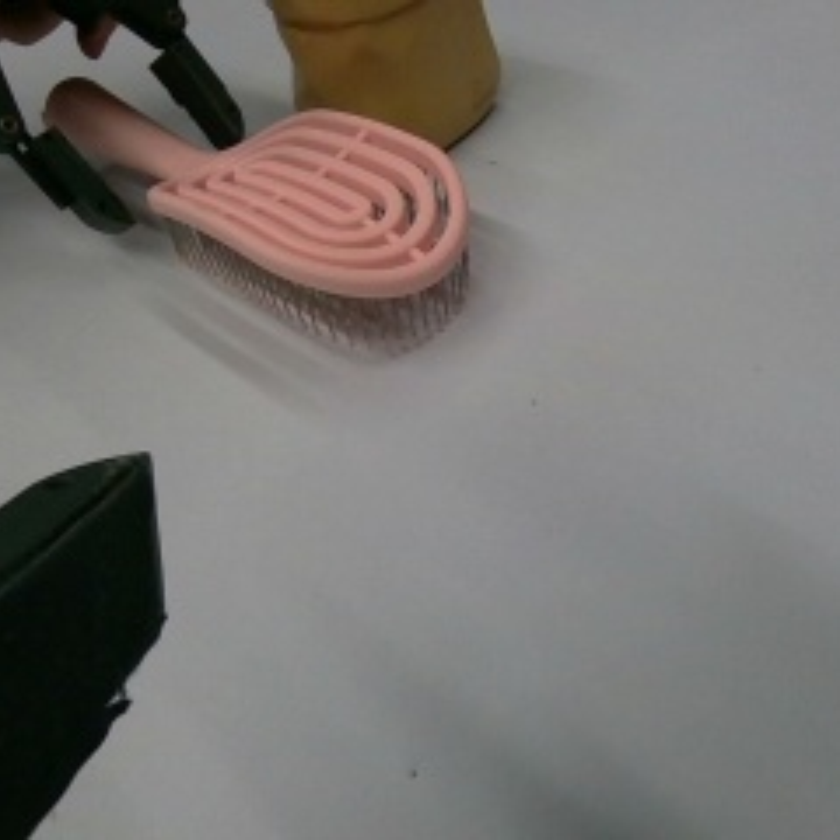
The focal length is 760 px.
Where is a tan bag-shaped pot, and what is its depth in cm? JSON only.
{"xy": [397, 61], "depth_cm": 26.7}
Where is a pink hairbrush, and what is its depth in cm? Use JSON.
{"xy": [316, 215], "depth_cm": 23.0}
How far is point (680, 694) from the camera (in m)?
0.152
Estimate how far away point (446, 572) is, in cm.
17.9
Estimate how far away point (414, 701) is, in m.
0.159
